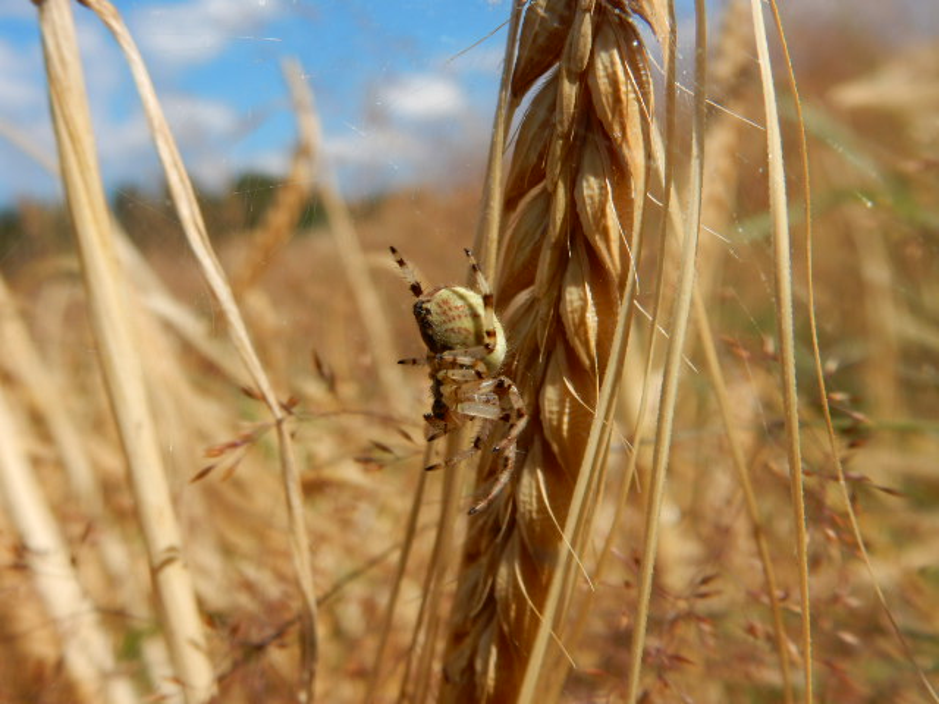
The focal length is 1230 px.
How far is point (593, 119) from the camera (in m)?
0.07
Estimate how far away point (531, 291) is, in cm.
7.5
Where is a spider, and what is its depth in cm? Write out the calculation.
Position in the image: (467, 370)
Opposite edges: (396, 250), (499, 490)
Apparent size = sqrt((499 - 396)**2 + (490 - 250)**2) = 261 px
True size ~ 1.9 cm
Distance from the camera = focal length * true size / apparent size = 1230 * 1.9 / 261 = 9.0 cm
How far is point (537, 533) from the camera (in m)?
0.07
